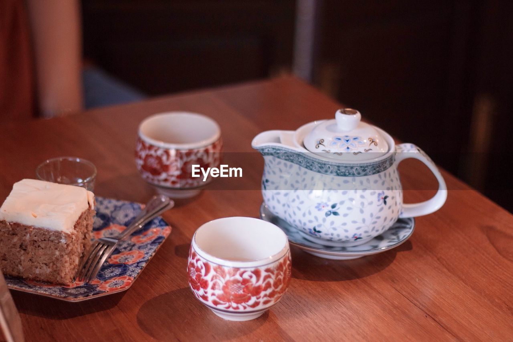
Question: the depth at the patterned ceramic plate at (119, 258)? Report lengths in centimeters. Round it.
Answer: About 75 cm.

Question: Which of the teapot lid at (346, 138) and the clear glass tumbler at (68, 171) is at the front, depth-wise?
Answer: The teapot lid is nearer the lens.

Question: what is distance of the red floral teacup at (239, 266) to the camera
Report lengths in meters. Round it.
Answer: About 0.65 m.

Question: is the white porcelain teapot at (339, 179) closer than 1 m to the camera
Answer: yes

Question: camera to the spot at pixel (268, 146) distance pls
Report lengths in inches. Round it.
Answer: Looks like 29 in.

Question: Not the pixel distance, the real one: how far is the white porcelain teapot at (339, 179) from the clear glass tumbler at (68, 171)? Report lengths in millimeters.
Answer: Straight line: 279 mm.

